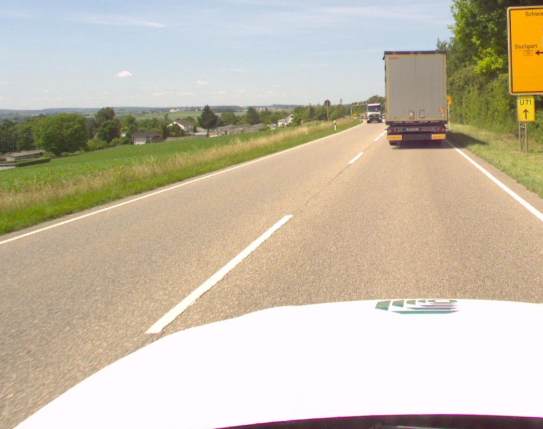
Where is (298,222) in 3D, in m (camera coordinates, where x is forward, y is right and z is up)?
(7.29, 0.42, -0.11)

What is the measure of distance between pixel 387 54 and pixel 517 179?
34.1 ft

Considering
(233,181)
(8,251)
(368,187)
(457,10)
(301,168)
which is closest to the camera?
(8,251)

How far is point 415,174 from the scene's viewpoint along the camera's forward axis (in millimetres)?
11788

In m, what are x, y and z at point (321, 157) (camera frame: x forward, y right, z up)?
(18.71, 1.84, 2.01)

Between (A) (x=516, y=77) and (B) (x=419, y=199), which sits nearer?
(B) (x=419, y=199)

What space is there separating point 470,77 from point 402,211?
38669mm

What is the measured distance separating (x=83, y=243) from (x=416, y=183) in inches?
242

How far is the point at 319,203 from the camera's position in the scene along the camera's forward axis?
29.0 ft

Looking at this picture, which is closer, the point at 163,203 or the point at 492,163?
the point at 163,203

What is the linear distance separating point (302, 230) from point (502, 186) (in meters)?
4.82

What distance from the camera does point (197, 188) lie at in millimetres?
12599

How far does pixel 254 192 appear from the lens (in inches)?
429

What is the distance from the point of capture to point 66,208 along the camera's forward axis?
34.6ft

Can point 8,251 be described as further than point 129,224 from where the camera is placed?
No

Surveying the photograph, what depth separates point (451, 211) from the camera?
7305mm

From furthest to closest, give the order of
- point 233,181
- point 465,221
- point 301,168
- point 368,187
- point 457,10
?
point 457,10, point 301,168, point 233,181, point 368,187, point 465,221

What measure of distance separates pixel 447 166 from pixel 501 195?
190 inches

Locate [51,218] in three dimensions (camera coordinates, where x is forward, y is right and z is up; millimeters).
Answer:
(10050, -3530, 49)

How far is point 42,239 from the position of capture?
8150 millimetres

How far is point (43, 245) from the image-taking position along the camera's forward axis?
790 cm

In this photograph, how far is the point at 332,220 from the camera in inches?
289

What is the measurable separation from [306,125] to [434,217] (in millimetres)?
37547
